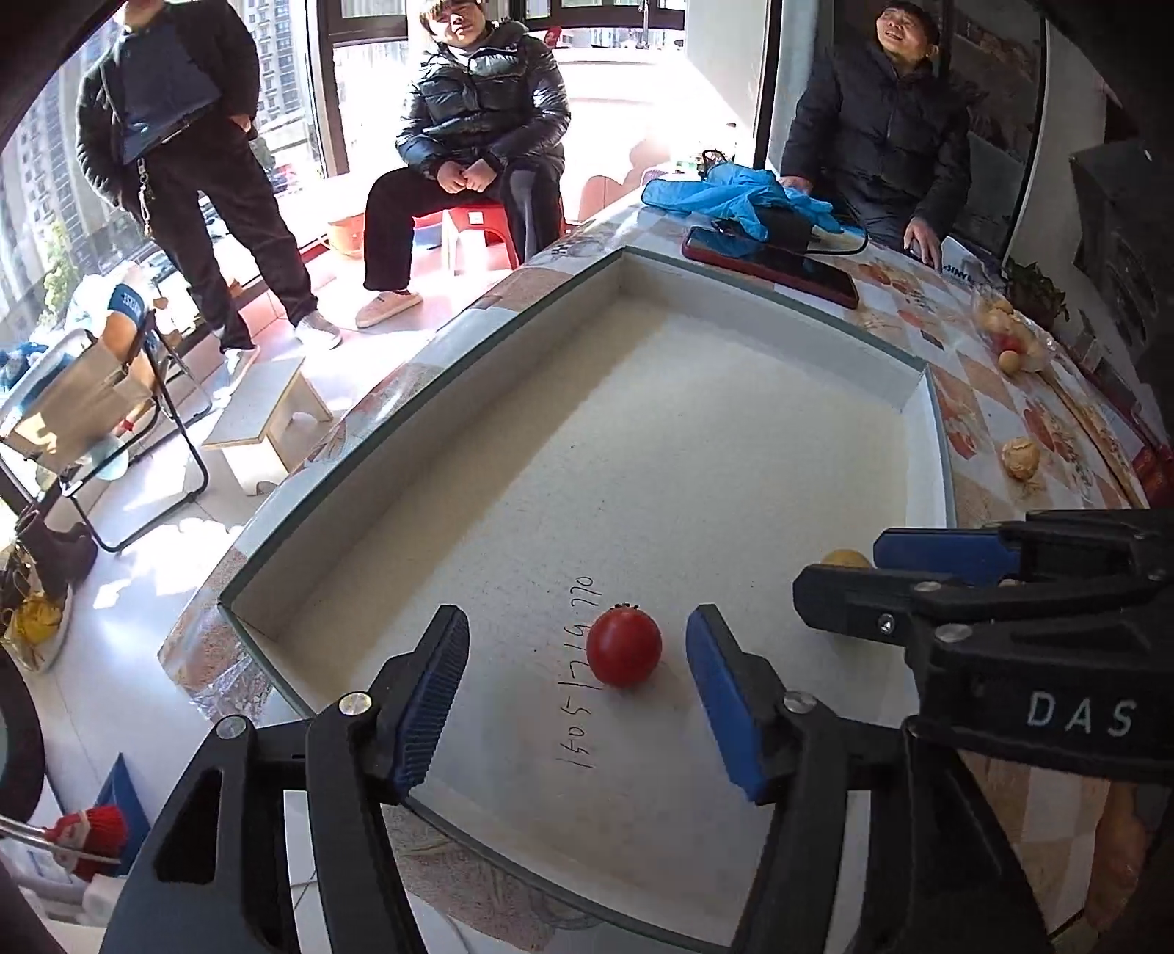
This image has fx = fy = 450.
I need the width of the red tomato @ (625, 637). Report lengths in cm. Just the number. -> 2.1
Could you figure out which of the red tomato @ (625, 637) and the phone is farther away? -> phone
